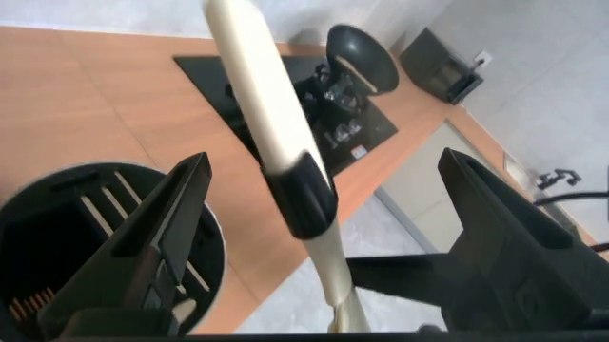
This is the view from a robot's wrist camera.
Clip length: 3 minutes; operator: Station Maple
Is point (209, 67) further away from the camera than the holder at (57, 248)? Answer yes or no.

Yes.

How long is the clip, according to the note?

The clip is 3 minutes long.

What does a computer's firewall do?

Filters network traffic.

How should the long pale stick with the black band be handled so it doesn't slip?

Grip it firmly but gently.

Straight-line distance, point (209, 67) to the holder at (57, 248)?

Approximately 0.627 m.

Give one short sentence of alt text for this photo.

A black gripper holds a pale stick with a black band above a wooden kitchen counter, near a dark round container.

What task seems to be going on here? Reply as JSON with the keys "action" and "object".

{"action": "picking up or placing", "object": "long pale stick with a black band"}

